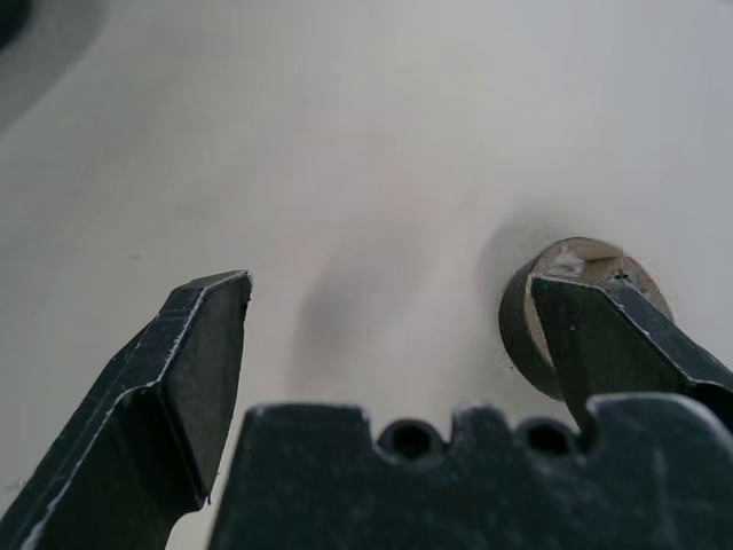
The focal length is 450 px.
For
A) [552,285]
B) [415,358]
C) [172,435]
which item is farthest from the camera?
[415,358]

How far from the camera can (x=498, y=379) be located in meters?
0.145

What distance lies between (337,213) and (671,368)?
11.2 centimetres

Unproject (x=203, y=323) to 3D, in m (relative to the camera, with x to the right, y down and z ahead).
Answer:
(-0.025, 0.008, 0.072)

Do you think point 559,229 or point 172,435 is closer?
point 172,435

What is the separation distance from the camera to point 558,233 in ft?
0.539

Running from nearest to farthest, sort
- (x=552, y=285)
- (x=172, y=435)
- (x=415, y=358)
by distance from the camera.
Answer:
(x=172, y=435), (x=552, y=285), (x=415, y=358)

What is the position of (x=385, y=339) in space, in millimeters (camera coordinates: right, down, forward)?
(8, 21, 144)

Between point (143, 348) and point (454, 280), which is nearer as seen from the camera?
point (143, 348)

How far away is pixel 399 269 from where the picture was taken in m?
0.153

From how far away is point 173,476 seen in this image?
0.211 ft

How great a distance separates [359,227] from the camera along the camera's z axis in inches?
6.12

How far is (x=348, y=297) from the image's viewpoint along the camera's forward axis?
0.147m

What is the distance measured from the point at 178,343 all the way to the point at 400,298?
0.094 meters

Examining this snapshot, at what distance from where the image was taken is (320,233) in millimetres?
152

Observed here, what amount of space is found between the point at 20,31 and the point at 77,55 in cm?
2.1

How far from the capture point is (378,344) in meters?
0.143

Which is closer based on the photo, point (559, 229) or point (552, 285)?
point (552, 285)

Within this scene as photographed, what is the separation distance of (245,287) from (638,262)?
0.127m

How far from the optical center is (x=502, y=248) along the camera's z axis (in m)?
0.160

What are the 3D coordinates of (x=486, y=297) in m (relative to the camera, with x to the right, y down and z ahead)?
(0.043, 0.008, 0.154)
